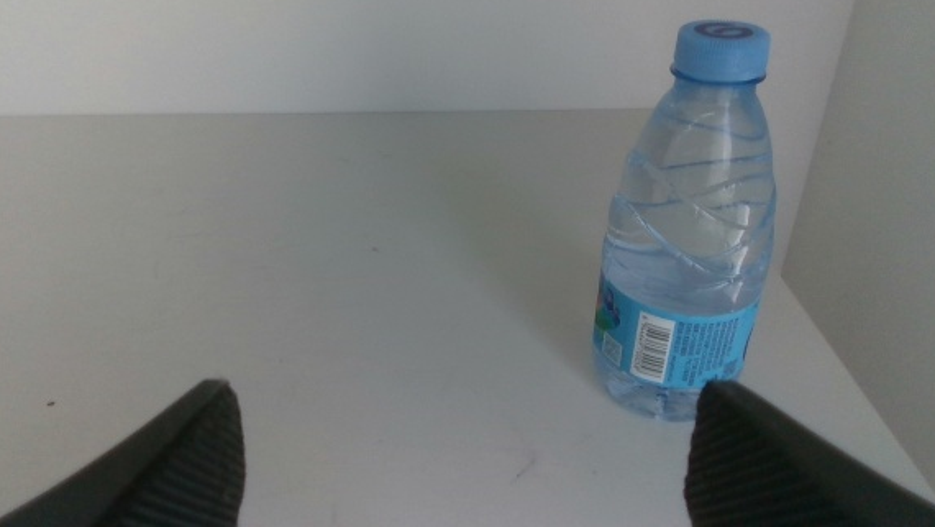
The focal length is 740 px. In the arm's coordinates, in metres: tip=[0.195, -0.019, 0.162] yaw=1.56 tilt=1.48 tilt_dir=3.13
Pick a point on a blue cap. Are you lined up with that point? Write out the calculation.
Blue cap: pixel (720, 45)
Spot straight below the gripper: below the image
Error right in the image ≈ 0.090 m
Error up in the image ≈ 0.156 m
Image right, in the arm's axes = (cos(yaw), sin(yaw)) = (cos(1.56), sin(1.56)) = (0.011, 1.000)
Image up, in the arm's axes = (-sin(yaw), cos(yaw)) = (-1.000, 0.011)
Move = error right × image right + error up × image up = 0.090 × (0.011, 1.000) + 0.156 × (-1.000, 0.011) = (-0.155, 0.092) m
New position = tip + move = (0.195, -0.019) + (-0.155, 0.092) = (0.040, 0.073) m
Length of the move = √((-0.155)² + 0.092²) = 0.180 m
Lined up (within 0.02 m)? 0.180 ≥ 0.02, so no
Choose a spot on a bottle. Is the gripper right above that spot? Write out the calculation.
Bottle: pixel (688, 242)
Spot straight below the gripper: below the image
Error right in the image ≈ 0.087 m
Error up in the image ≈ 0.153 m
Image right, in the arm's axes = (cos(yaw), sin(yaw)) = (cos(1.56), sin(1.56)) = (0.011, 1.000)
Image up, in the arm's axes = (-sin(yaw), cos(yaw)) = (-1.000, 0.011)
Move = error right × image right + error up × image up = 0.087 × (0.011, 1.000) + 0.153 × (-1.000, 0.011) = (-0.152, 0.089) m
New position = tip + move = (0.195, -0.019) + (-0.152, 0.089) = (0.043, 0.070) m
Length of the move = √((-0.152)² + 0.089²) = 0.176 m
Lined up (within 0.02 m)? 0.176 ≥ 0.02, so no
